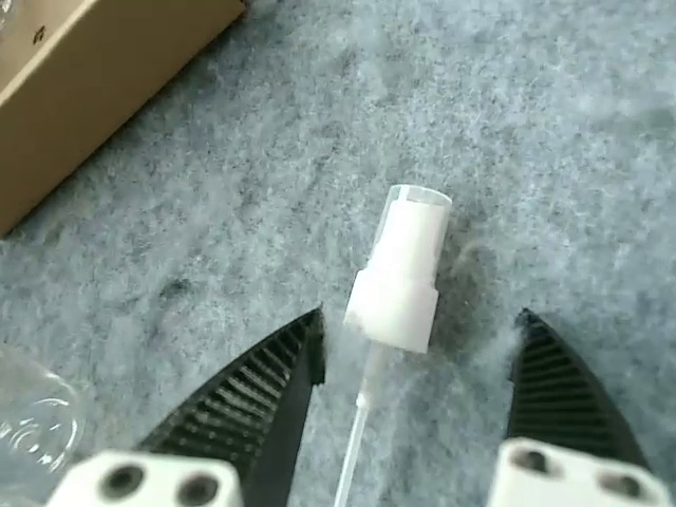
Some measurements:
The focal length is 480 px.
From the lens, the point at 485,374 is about 12.4 centimetres away.
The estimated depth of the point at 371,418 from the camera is 13.4 centimetres.
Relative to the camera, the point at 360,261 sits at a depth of 14.4 centimetres.
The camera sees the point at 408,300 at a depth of 11.6 centimetres.
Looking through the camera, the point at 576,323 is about 11.8 centimetres away.
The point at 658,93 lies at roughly 12.0 centimetres from the camera.
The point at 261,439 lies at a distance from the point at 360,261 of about 6.8 centimetres.
